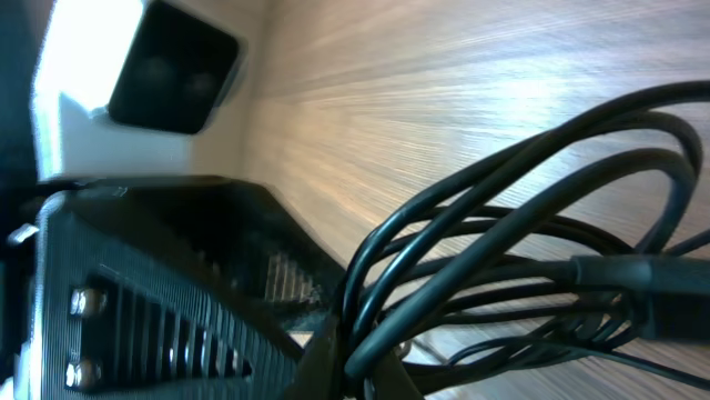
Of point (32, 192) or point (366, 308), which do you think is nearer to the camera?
point (366, 308)

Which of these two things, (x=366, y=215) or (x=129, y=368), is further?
(x=366, y=215)

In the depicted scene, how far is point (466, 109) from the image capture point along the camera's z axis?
0.251 metres

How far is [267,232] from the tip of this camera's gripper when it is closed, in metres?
0.062

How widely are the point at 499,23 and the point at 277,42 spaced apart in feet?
1.678

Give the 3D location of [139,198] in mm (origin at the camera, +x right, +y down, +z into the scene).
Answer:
(-70, 0, 117)

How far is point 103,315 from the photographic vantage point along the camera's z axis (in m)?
0.090

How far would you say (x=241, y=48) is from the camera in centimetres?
13.0

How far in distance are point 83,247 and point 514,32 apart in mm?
245

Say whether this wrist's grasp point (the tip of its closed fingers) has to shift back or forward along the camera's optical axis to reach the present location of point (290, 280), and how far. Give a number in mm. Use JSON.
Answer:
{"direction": "forward", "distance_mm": 45}

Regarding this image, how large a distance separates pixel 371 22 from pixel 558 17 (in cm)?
21.7

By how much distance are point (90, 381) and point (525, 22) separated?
10.38 inches

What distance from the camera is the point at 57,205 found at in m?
0.089

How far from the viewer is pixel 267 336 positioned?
0.085 m

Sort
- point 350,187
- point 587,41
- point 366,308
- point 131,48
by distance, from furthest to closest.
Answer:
point 350,187 > point 587,41 > point 131,48 > point 366,308

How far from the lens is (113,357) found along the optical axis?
91mm

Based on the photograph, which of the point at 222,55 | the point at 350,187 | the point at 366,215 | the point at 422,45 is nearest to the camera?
the point at 222,55

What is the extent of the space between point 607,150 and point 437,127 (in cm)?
12.1

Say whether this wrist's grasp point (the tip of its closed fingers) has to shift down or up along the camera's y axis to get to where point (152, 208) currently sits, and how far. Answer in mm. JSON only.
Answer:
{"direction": "up", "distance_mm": 32}

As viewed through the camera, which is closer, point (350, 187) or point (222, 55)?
point (222, 55)

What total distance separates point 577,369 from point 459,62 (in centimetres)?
20.4

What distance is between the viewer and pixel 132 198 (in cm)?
11.1

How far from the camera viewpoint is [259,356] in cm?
8.4

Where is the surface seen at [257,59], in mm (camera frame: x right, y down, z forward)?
(-201, -299, 770)

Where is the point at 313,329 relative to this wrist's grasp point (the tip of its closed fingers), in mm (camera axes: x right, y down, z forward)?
(-14, 14, 39)

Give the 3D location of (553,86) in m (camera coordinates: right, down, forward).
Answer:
(0.112, -0.063, 0.199)

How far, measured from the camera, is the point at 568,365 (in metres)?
0.176
